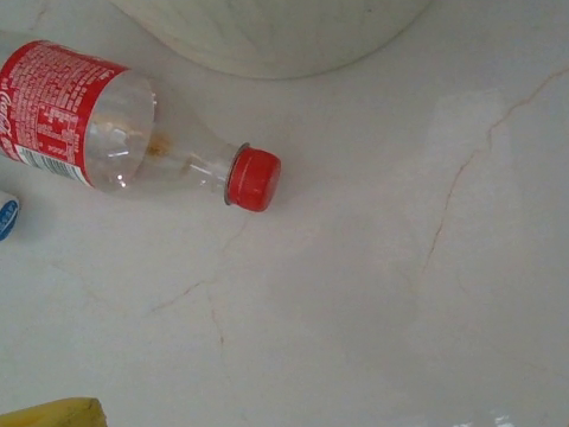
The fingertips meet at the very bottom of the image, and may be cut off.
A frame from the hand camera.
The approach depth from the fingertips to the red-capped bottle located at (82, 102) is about 14.1 cm.
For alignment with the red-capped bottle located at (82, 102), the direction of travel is left.
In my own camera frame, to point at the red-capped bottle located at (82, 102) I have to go up.
